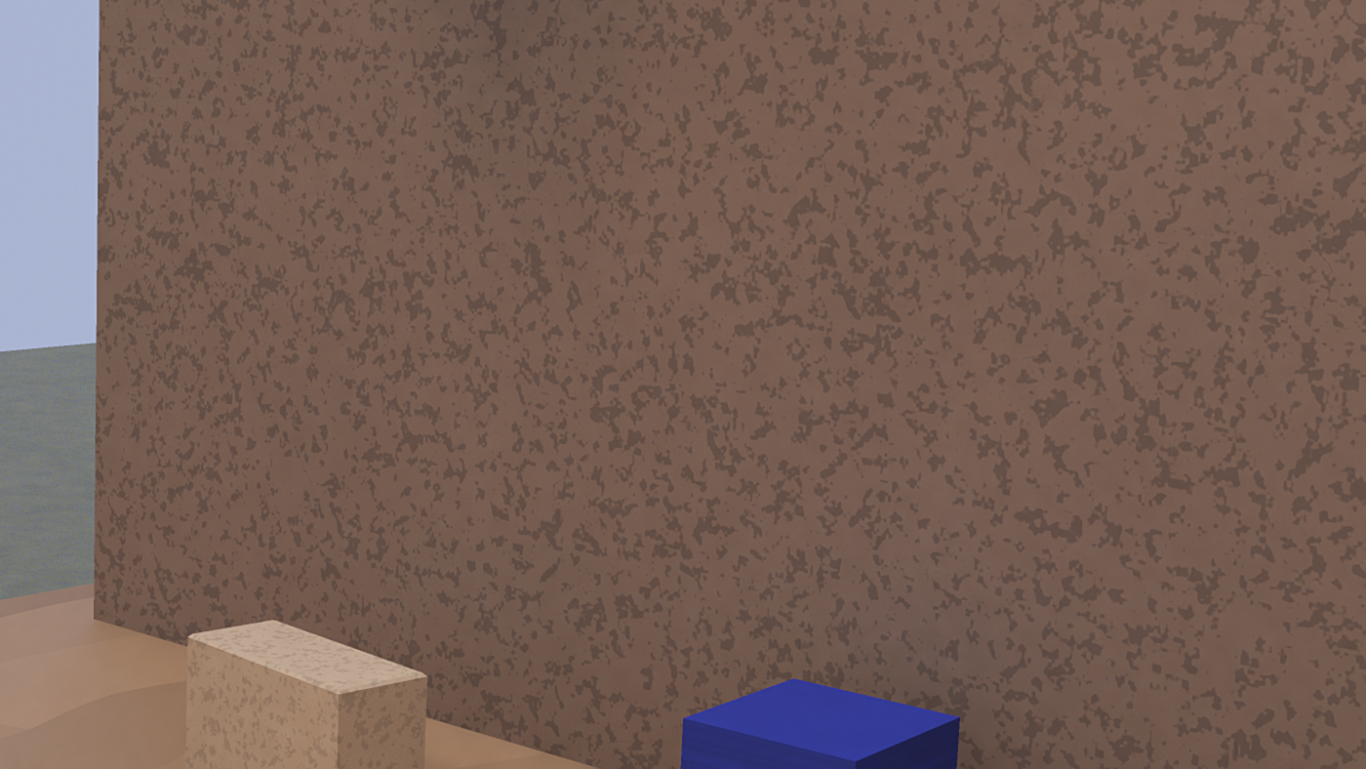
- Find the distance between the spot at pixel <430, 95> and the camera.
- 644 millimetres
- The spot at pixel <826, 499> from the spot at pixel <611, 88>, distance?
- 115 millimetres
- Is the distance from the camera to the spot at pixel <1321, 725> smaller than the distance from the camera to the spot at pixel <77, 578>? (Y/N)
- Y
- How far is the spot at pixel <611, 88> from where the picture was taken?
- 606 millimetres
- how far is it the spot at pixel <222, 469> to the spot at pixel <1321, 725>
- 333 millimetres
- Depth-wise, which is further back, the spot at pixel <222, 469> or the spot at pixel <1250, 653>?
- the spot at pixel <222, 469>
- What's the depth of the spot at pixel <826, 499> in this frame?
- 577 millimetres
